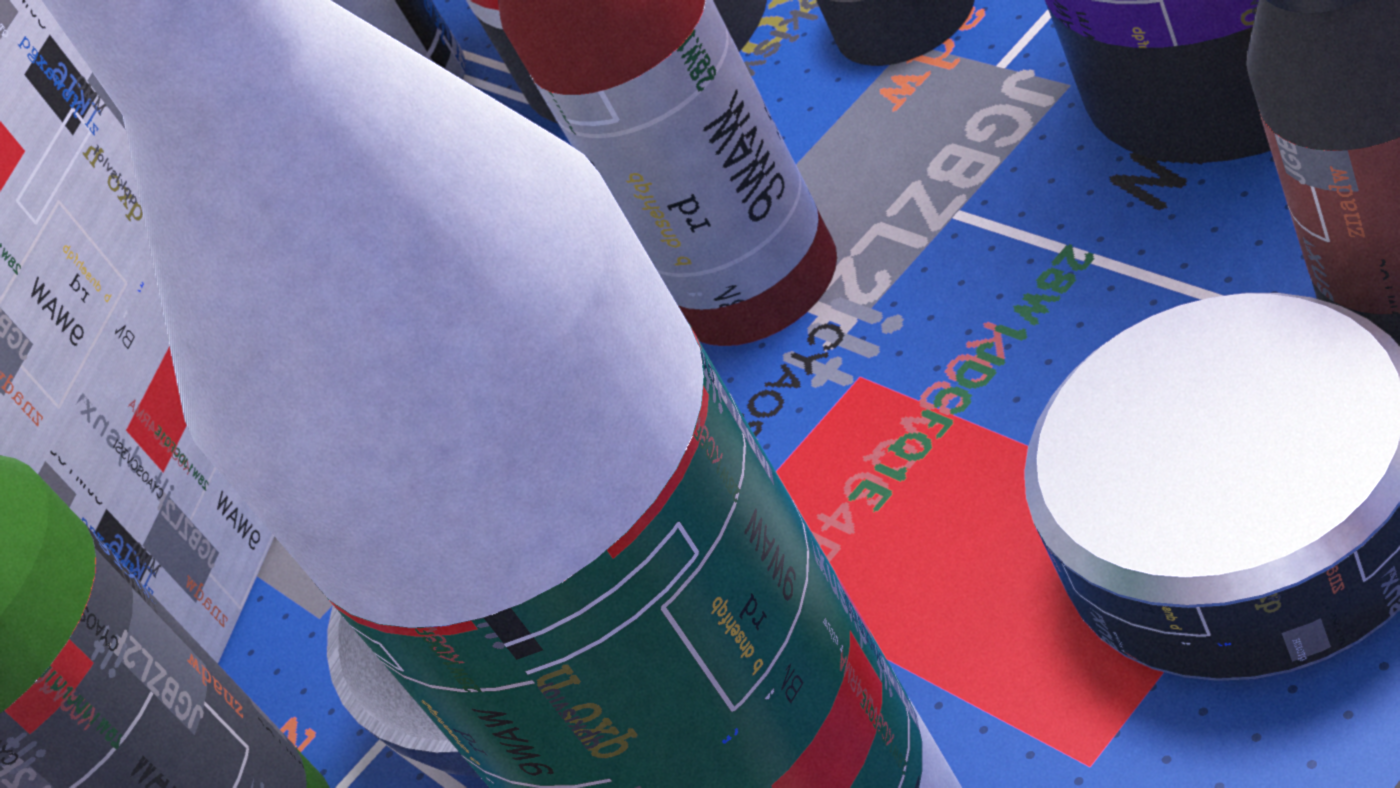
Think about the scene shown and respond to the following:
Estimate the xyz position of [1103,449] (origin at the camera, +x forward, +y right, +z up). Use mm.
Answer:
(466, 86, -12)

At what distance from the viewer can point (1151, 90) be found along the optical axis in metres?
0.552

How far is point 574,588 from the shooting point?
33.9cm

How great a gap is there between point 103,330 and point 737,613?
25.8 centimetres

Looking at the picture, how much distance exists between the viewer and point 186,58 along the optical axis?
0.957 ft

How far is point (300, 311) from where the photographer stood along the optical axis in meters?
0.308

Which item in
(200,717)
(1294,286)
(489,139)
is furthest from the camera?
(1294,286)

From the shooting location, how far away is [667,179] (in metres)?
0.548

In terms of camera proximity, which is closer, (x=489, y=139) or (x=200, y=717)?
(x=489, y=139)

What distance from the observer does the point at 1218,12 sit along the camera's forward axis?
52.7 centimetres

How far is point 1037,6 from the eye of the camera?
0.637 m

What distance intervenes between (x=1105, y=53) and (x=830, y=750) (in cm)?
23.4

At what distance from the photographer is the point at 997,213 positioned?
0.584 metres

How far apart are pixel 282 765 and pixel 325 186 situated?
24.7 cm

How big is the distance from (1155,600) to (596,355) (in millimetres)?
164

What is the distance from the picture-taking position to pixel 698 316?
0.586 meters

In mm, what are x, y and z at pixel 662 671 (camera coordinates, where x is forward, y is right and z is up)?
(357, -6, -45)

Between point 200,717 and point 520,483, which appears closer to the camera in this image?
point 520,483

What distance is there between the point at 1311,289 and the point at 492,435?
271mm

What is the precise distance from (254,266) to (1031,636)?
0.777ft

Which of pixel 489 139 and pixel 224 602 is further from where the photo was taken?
pixel 224 602

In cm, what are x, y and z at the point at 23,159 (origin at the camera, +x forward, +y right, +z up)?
(53.9, -16.7, 5.8)

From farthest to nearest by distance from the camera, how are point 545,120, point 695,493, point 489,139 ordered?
point 545,120, point 695,493, point 489,139
